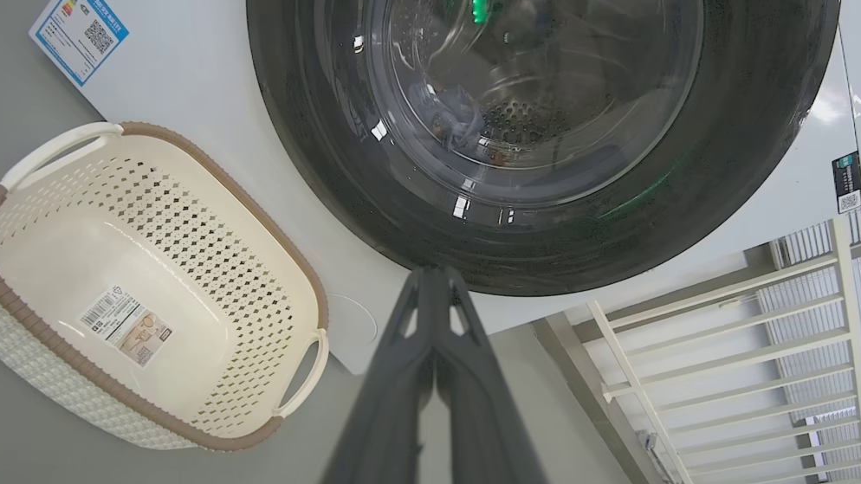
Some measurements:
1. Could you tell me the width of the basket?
28.0 cm
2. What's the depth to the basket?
44.0 cm
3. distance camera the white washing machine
40.4 cm
